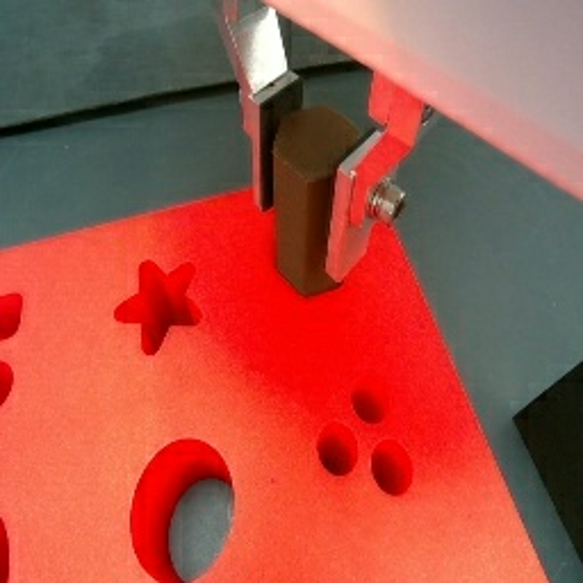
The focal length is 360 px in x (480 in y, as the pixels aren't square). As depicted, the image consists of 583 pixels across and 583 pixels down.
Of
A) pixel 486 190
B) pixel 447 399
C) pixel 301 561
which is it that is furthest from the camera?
pixel 486 190

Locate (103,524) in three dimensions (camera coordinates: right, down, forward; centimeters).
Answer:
(-6.1, 5.9, 12.0)

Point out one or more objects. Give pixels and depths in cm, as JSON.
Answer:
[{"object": "red block", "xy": [251, 388], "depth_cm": 14.1}, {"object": "brown six-sided peg", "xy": [299, 167], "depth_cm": 12.1}, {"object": "star", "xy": [155, 304], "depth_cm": 17.0}]

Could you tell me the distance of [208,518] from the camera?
0.526 ft

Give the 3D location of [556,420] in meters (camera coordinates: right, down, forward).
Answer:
(0.124, 0.043, 0.160)

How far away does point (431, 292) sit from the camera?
220mm

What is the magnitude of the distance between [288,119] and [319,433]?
0.089 m

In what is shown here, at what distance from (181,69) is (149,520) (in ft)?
0.838

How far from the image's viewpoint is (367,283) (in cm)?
16.3

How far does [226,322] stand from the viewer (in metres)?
0.153

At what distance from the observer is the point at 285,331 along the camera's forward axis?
6.03 inches

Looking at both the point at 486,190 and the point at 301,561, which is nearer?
the point at 301,561

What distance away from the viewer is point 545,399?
0.165 meters

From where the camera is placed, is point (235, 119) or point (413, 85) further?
point (235, 119)

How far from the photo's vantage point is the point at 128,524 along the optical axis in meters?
0.120

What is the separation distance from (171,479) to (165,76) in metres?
0.241

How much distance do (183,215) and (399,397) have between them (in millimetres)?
119

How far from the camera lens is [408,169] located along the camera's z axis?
0.266 meters
